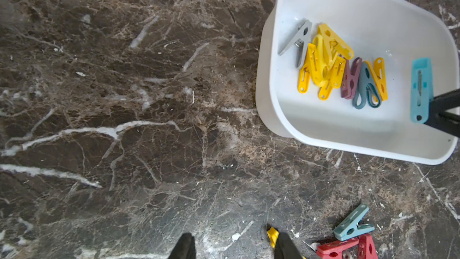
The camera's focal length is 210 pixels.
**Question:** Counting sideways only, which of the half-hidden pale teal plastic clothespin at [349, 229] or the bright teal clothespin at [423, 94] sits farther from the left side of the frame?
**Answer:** the bright teal clothespin

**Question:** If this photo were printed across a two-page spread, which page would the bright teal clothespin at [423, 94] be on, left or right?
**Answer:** right

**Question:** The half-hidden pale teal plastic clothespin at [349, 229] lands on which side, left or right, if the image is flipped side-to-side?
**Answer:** left

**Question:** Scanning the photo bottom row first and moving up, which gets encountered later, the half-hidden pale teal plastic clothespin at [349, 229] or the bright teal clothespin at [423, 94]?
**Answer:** the bright teal clothespin

